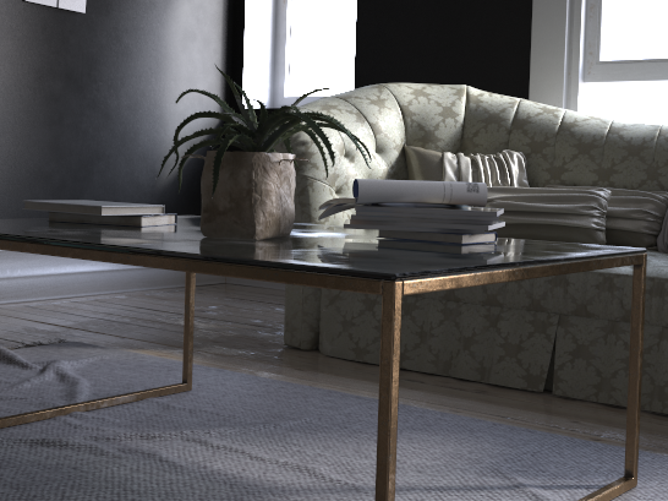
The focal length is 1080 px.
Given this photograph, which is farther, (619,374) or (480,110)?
(480,110)

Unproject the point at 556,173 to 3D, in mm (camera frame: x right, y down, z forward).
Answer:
(939, -330, 4697)

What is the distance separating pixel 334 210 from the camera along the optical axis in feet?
8.75

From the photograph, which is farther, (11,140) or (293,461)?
(11,140)

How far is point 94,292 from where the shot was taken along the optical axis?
5830 mm

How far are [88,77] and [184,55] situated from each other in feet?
2.51

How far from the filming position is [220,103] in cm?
252

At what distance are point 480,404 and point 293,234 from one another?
45.6 inches

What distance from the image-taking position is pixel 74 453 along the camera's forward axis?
2653 mm

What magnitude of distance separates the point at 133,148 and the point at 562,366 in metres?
3.16

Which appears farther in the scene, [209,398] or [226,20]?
[226,20]

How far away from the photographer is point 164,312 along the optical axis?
527 centimetres

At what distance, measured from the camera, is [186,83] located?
6.35m

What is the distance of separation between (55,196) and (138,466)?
3280 mm

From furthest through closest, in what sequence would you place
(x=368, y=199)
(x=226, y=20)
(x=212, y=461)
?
(x=226, y=20) > (x=212, y=461) > (x=368, y=199)

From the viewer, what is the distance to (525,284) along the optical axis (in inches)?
149

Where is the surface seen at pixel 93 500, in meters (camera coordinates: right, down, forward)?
(-0.51, 0.53, 2.30)

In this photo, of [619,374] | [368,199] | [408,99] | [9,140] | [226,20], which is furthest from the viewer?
[226,20]

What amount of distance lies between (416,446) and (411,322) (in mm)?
1159

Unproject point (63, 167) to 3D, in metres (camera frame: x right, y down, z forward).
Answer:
(-1.43, -0.44, 5.63)

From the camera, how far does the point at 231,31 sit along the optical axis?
21.8ft

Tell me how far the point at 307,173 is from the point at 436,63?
1793 millimetres

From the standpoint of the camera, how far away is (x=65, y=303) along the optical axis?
547cm
